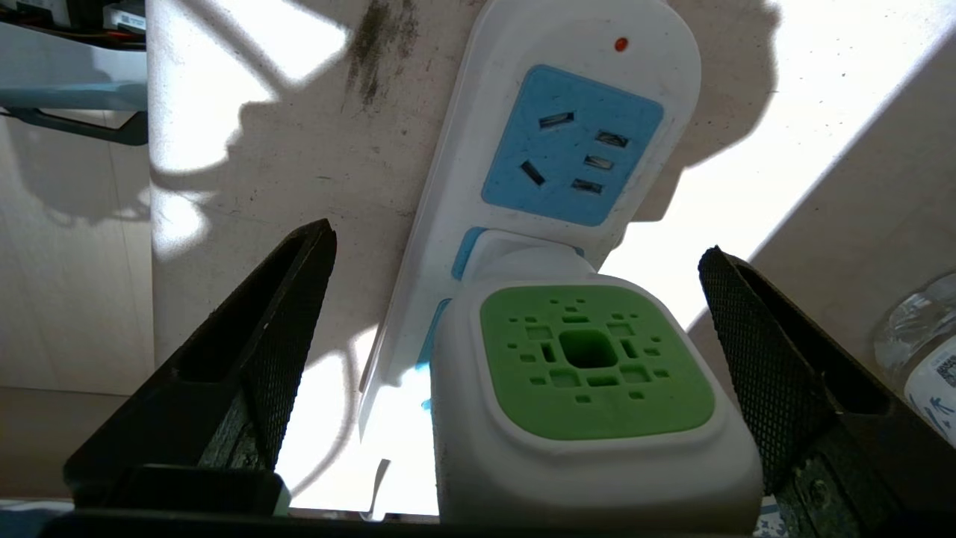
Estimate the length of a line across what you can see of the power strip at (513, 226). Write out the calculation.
Actual span ≈ 5.8 cm
Edges: (422, 198), (606, 255)
Span in pixels = sqrt((606 - 422)^2 + (255 - 198)^2) = 193 px
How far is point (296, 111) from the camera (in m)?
0.13
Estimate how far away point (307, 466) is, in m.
0.22
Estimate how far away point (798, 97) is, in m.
0.15
